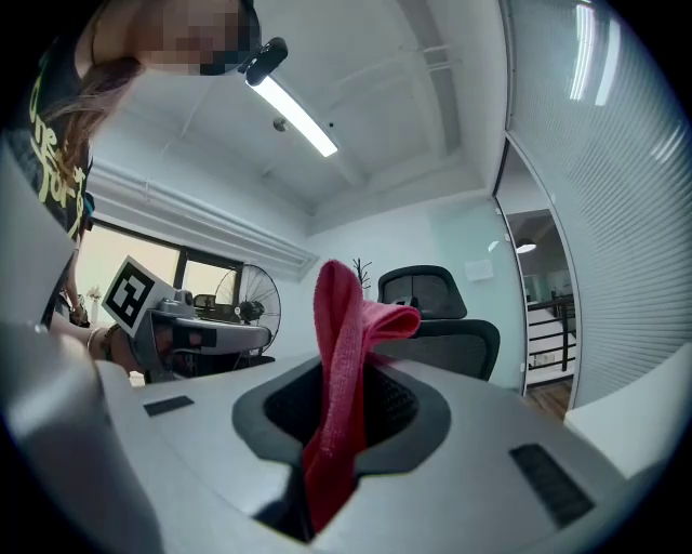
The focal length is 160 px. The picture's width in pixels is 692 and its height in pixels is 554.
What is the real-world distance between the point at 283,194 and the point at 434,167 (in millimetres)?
2679

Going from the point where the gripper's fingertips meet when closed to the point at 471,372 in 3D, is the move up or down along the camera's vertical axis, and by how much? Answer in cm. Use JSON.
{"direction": "down", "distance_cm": 23.1}

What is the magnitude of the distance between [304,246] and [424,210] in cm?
224.2

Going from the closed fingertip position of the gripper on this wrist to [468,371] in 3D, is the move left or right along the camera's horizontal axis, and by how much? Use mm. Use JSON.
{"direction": "right", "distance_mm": 354}

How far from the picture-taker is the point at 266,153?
6.867 feet

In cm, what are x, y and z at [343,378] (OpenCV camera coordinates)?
(-0.3, 5.8, 8.2)

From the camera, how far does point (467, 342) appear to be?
0.362m

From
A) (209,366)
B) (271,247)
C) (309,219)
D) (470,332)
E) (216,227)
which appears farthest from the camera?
(309,219)

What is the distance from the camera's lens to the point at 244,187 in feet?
7.204

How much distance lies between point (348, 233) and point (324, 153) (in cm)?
128.6

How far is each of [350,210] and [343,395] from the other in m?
2.955

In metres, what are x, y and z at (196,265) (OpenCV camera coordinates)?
(-2.107, -0.118, 1.779)

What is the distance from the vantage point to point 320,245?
2.964 m

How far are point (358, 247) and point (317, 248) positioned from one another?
892 mm

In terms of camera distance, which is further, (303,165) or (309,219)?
(309,219)

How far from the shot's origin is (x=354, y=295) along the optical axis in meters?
0.099

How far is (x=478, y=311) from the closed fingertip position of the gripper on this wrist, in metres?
1.956

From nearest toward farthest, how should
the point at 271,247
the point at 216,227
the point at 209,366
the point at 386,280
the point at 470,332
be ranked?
the point at 209,366 → the point at 470,332 → the point at 386,280 → the point at 216,227 → the point at 271,247

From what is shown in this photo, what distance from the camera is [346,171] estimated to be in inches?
92.86

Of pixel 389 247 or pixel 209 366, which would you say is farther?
pixel 389 247

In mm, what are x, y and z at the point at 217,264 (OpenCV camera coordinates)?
(-1923, -141, 2033)

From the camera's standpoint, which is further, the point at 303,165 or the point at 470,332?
the point at 303,165

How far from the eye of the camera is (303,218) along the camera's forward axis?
321.6 centimetres

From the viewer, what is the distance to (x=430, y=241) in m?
1.890

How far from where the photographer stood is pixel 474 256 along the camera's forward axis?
1561mm

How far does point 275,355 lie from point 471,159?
14.032 feet

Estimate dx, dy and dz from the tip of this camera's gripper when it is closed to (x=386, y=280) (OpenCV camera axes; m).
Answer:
(0.157, -0.027, 0.524)
